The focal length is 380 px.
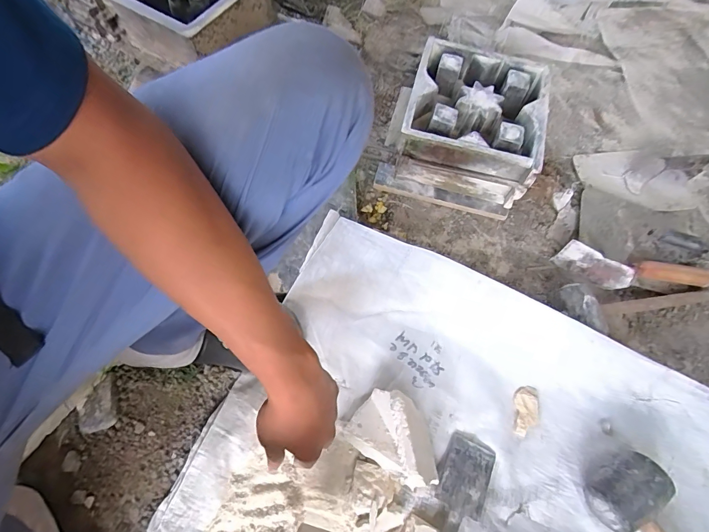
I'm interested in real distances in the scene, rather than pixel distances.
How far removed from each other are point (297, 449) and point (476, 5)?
104.2 centimetres

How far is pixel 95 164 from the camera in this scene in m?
0.246

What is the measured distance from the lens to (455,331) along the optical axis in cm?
62.4

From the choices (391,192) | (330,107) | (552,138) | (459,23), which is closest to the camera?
(330,107)

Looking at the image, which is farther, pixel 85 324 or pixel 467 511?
pixel 467 511

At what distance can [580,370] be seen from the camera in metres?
0.589

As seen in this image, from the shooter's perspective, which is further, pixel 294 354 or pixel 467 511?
pixel 467 511

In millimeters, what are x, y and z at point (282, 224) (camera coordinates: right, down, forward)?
(-71, -41, 375)

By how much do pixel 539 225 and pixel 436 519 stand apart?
521 mm

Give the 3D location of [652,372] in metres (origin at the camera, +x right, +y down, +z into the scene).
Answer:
(0.443, 0.158, 0.566)

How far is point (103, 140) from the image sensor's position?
24.2 cm

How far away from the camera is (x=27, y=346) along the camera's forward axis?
0.994ft

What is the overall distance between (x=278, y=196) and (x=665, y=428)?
2.157ft

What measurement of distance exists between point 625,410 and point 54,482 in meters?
0.825

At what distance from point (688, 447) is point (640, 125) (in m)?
0.642

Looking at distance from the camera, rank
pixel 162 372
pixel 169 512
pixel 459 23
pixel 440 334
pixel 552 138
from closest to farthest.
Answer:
1. pixel 169 512
2. pixel 162 372
3. pixel 440 334
4. pixel 552 138
5. pixel 459 23

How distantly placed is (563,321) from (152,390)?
2.047 feet

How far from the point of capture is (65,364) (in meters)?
0.320

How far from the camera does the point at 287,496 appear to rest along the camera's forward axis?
0.529m

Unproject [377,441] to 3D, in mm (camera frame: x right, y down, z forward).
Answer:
(33, 247, 536)

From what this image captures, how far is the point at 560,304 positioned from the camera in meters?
0.612

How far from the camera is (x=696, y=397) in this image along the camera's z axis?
0.559m

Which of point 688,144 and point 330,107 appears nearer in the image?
point 330,107
